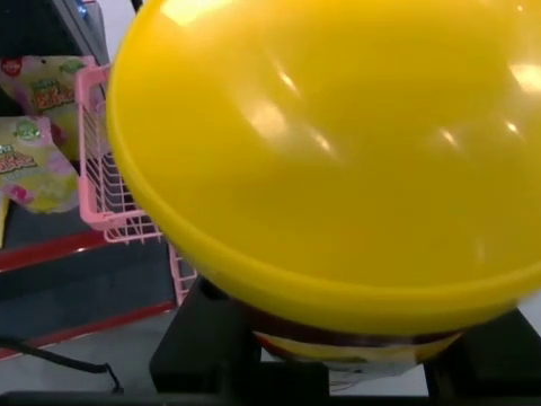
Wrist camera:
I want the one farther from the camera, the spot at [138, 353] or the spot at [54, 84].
the spot at [138, 353]
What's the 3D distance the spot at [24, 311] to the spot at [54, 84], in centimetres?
around 68.2 cm
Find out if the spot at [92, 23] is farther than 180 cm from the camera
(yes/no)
no
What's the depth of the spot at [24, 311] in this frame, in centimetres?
around 106.9 cm
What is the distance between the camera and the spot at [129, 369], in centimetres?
around 113.8 cm
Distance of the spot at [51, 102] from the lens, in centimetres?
around 72.9 cm
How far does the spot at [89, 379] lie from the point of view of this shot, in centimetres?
around 111.1 cm
